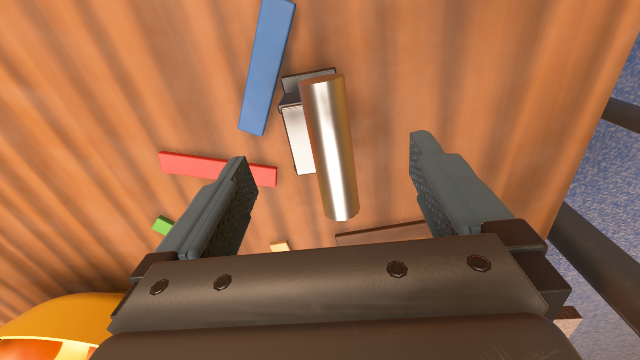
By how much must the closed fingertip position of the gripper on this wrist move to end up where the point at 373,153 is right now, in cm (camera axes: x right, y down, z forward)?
(5.3, -1.9, 12.1)

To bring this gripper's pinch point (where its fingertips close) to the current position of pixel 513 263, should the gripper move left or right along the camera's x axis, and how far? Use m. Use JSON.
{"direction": "right", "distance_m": 0.037}

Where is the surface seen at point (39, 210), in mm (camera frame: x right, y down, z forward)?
(-376, 41, 341)

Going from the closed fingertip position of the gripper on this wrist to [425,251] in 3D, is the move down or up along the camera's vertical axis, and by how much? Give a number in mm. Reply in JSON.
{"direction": "down", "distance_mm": 27}

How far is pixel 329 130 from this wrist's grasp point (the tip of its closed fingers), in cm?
3.1

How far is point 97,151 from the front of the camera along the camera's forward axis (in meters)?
0.29

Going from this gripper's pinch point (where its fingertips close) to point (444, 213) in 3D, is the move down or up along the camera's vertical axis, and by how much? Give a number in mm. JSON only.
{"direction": "down", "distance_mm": 22}

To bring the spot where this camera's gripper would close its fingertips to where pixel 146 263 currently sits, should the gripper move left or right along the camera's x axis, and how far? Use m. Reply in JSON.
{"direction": "left", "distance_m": 0.064}

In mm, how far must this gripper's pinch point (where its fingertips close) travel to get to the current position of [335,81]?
53

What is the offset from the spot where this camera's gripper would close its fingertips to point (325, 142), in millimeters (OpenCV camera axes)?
(-1, -17, 24)

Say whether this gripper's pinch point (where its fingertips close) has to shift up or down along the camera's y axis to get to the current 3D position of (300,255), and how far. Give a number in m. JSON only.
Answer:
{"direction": "down", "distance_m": 0.029}

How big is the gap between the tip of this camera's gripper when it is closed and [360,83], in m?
0.12

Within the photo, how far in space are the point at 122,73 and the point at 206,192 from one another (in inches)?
8.01

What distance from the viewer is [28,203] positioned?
0.33m

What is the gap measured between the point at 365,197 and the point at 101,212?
0.35m

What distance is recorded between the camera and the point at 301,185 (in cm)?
30.1

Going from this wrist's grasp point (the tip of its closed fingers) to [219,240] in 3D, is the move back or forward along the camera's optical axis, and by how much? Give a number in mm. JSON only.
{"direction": "back", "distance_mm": 40}

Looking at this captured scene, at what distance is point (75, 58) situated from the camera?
231 mm

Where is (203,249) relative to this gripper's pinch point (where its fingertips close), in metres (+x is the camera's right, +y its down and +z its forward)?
(-0.049, 0.036, -0.057)

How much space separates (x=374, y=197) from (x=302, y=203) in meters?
0.09
